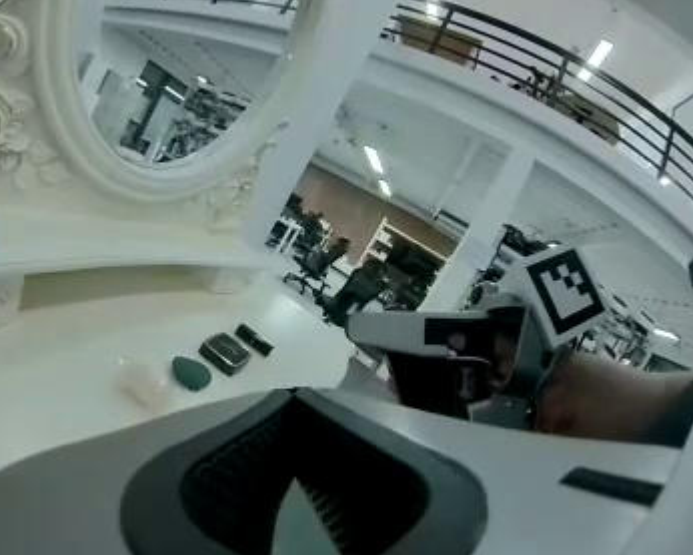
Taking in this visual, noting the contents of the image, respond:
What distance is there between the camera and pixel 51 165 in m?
0.249

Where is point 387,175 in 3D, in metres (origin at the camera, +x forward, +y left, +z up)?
(4.472, -0.651, 1.530)

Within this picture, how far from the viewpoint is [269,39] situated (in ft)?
9.563

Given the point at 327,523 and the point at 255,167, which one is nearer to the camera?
the point at 327,523

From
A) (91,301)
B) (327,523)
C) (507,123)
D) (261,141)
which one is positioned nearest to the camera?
(327,523)

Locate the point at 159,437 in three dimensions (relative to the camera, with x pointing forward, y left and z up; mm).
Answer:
(68, 49, -45)

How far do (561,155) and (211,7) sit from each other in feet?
15.113

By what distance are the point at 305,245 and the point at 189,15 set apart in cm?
376.3

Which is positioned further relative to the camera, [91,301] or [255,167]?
[255,167]

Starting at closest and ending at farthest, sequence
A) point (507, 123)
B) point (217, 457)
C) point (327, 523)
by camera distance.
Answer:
point (217, 457) < point (327, 523) < point (507, 123)

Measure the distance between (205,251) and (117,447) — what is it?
1.732ft

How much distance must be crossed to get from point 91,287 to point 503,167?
3.014 m

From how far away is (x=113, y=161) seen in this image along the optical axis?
0.320 m

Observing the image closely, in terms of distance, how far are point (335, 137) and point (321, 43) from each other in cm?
402.4

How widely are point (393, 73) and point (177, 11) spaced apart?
3319 millimetres

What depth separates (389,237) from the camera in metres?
4.752

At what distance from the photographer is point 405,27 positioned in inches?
107.18

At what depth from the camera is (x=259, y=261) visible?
697mm

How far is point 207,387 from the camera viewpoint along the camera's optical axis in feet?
1.167

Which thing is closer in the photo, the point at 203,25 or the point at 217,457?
the point at 217,457

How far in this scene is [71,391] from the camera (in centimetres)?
21.3

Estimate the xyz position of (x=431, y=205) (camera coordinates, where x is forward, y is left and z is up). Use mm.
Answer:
(4648, -1338, 1095)

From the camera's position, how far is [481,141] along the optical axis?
280.4 centimetres
